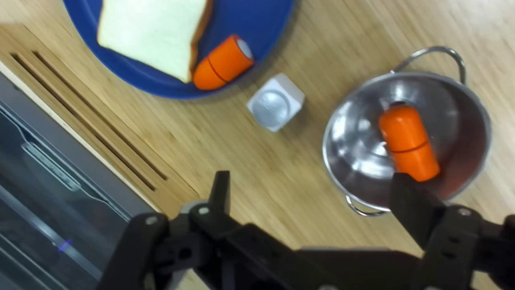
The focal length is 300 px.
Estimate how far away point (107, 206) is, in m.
0.299
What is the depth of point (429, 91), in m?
0.255
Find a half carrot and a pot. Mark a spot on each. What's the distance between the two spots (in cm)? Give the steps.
Half carrot: at (408, 140), depth ~ 25.0 cm
Pot: at (463, 133), depth ~ 24.9 cm
Gap in the image plane ~ 4.6 cm
Depth gap = 25.0 - 24.9 = 0.1 cm
Distance = sqrt(gap in the image plane**2 + depth gap**2) = sqrt(4.6**2 + 0.1**2) = 4.6 cm
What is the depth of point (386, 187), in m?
0.285
